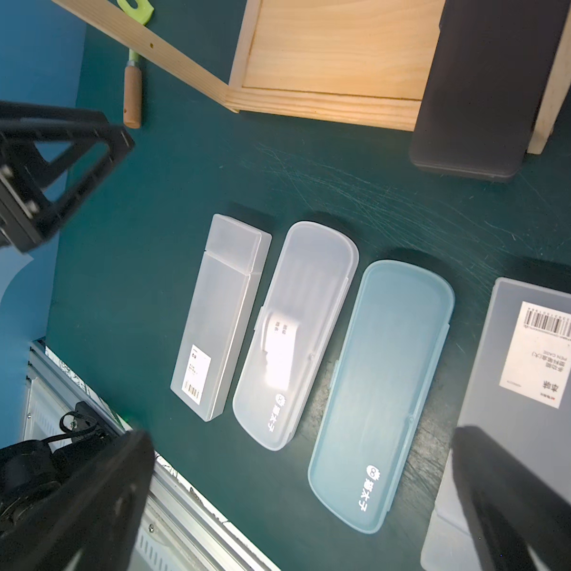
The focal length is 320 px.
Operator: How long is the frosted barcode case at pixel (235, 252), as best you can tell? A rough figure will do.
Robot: 215 millimetres
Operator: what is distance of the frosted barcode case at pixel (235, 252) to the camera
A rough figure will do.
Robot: 353 millimetres
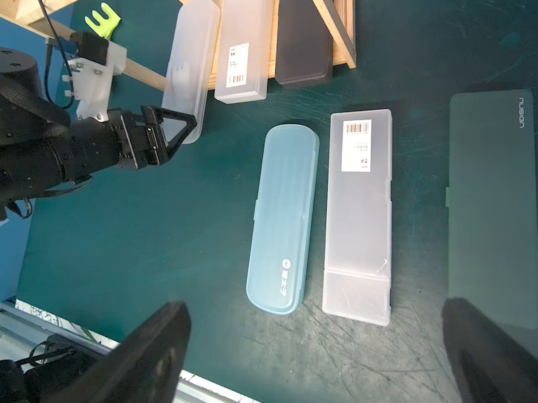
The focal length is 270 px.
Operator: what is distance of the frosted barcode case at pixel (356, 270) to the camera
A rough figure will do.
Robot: 289 millimetres
